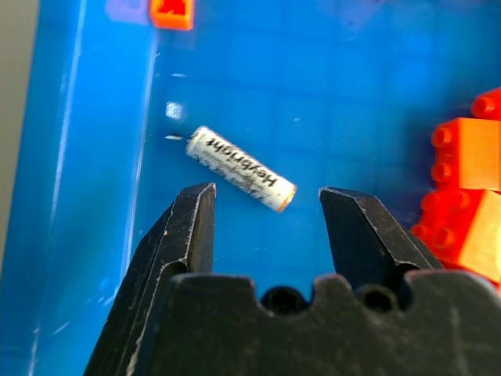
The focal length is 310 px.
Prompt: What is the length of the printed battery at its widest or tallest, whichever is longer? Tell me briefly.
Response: Roughly 52 mm at its longest.

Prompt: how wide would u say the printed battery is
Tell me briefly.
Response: About 15 mm across.

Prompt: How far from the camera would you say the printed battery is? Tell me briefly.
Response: 135 mm or so.

